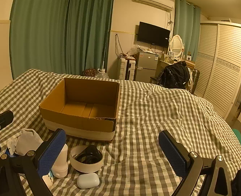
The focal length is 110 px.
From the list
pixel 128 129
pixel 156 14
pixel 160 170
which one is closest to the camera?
pixel 160 170

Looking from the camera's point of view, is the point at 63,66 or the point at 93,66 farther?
the point at 93,66

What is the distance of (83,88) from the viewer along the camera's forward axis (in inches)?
16.17

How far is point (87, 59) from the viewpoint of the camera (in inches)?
88.12

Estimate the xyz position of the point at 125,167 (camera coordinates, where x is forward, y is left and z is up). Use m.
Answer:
(0.206, -0.012, -0.150)

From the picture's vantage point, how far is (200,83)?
2249 millimetres

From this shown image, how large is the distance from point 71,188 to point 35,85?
429mm

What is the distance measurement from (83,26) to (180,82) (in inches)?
81.62

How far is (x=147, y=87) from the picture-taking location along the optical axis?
23.09 inches

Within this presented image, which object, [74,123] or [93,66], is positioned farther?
[93,66]

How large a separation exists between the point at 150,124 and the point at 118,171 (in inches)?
8.41

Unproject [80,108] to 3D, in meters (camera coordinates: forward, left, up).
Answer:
(0.418, 0.156, -0.041)

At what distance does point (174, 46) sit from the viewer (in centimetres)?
214.2

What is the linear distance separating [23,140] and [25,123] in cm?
16.3

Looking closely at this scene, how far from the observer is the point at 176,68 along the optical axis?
131.5cm

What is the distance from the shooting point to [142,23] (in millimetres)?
1874

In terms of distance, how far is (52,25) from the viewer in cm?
119.2

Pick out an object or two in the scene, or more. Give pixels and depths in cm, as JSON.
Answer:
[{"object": "white earbud case", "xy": [88, 180], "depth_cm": 17.5}, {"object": "grey cloth pouch", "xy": [28, 141], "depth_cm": 15.5}, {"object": "checked duvet", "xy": [167, 121], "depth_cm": 37.0}, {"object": "white bottle", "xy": [60, 162], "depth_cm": 18.5}]
